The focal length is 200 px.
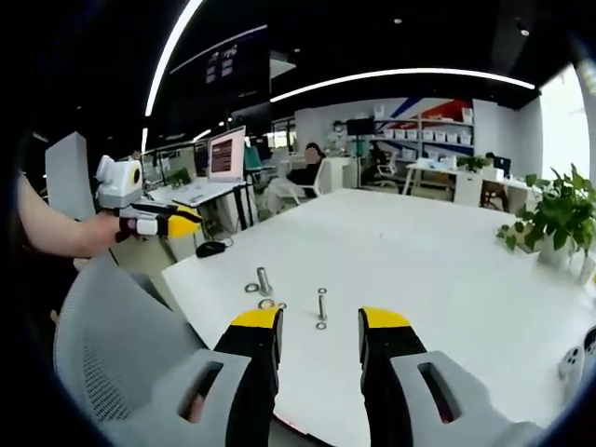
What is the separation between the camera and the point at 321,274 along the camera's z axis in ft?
1.573

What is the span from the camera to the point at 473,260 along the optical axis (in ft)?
1.424

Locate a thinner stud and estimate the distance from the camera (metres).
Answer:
(321, 302), 0.326 metres

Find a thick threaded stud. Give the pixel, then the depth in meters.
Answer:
(263,280), 0.405 meters

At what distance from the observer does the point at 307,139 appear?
5994 millimetres

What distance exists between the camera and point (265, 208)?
2.739 metres

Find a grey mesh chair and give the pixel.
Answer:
[112,345]

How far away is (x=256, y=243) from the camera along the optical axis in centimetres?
66.4

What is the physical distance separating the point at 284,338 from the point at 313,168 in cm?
237.0

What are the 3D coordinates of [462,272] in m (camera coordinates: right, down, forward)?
(0.389, 0.131, 0.399)

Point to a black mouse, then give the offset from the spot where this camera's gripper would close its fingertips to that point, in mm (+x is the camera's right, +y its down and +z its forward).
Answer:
[211, 248], offset (-356, 31, 469)

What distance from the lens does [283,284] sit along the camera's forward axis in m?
0.447

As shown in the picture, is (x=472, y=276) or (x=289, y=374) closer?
(x=289, y=374)

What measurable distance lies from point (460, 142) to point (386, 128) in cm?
210.1

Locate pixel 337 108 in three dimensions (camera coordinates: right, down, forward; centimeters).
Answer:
(70.3, -345.1, 522.2)

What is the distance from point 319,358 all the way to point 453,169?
10.778 ft

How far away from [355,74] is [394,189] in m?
2.717

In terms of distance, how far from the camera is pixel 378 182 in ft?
14.383

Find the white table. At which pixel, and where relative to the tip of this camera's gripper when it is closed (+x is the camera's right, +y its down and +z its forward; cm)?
(410, 250), offset (27.4, 2.9, 40.7)

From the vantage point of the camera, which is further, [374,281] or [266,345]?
[374,281]

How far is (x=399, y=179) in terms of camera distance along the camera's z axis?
4459 millimetres

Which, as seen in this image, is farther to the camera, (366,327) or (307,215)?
(307,215)
